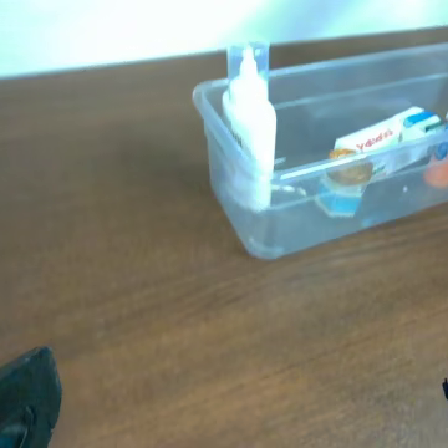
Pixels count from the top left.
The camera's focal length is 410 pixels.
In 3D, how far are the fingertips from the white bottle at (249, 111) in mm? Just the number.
239
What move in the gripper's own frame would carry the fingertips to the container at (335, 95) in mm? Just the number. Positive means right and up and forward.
[+77, +11, +345]
